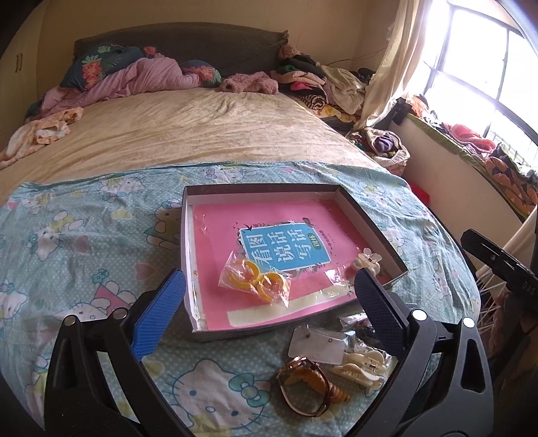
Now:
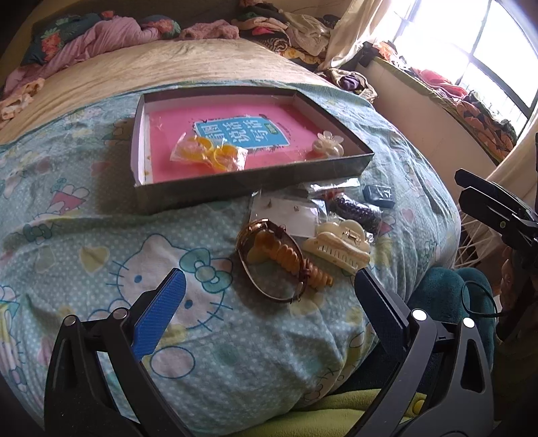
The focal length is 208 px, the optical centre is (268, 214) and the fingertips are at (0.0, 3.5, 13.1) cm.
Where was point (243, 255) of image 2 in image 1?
[282, 382]
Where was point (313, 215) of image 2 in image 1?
[343, 346]
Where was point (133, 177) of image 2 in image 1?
[190, 320]
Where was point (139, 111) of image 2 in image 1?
[183, 207]
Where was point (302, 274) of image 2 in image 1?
[326, 399]
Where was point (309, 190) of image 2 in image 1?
[344, 324]
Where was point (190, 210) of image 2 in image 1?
[239, 342]
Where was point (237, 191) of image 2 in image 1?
[282, 327]
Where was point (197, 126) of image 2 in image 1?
[242, 235]
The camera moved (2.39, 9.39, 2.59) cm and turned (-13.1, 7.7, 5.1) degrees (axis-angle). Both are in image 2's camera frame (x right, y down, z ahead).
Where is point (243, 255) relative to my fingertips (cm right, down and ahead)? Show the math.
Same point in image 1: (282, 382)
Lens distortion: too large to triangulate
Depth by eye: about 17.1 cm
Right of the camera = (x - centre x) * depth / focal length = (243 - 268) * 17.1 / 208 = -2.1 cm
Down from the camera = (y - centre y) * depth / focal length = (255 - 214) * 17.1 / 208 = 3.4 cm
From the fingertips = (right, down, depth) - fingertips = (-2.1, 3.4, 17.1) - (0.0, 3.5, 13.1) = (-2.1, -0.1, 4.0) cm
If I closed now, would that point be between the fingertips? no
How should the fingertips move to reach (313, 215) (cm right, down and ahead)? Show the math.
Same point in image 1: (343, 346)
Lens distortion: too large to triangulate
Depth by eye: about 20.6 cm
Right of the camera = (x - centre x) * depth / focal length = (313 - 268) * 20.6 / 208 = 4.5 cm
Down from the camera = (y - centre y) * depth / focal length = (215 - 214) * 20.6 / 208 = 0.1 cm
From the fingertips = (right, down, depth) - fingertips = (4.5, 0.1, 20.6) - (0.0, 3.5, 13.1) = (4.5, -3.4, 7.5) cm
If I closed now, would that point be between the fingertips? no
